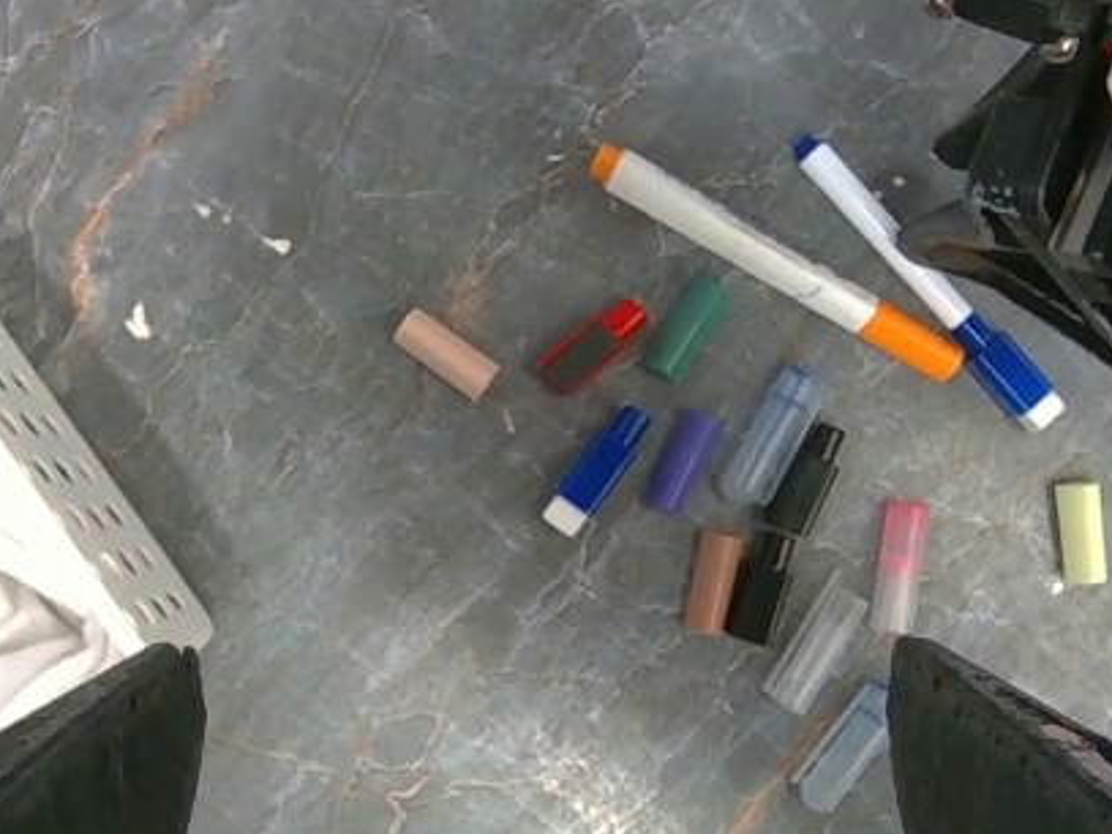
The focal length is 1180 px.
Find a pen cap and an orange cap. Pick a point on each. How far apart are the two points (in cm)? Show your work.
Pen cap: at (838, 611), depth ≈ 35.4 cm
Orange cap: at (895, 333), depth ≈ 34.4 cm
Offset in the image plane ≈ 8.3 cm
Depth offset = 35.4 - 34.4 = 1.0 cm
Straight-line distance = √(offset in the image plane² + depth offset²) = √(8.3² + 1.0²) = 8.4 cm
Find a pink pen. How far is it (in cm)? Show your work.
Position in the image: (900, 511)
Opposite edges: (893, 634), (908, 504)
Size in the image = √((908 - 893)² + (634 - 504)²) = 131 px
Real size ≈ 3.9 cm
Distance = focal length × real size / size in the image = 1180 × 3.9 / 131 = 35.1 cm
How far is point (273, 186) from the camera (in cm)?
34.6
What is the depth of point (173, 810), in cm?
13.7
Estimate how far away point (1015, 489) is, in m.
0.358
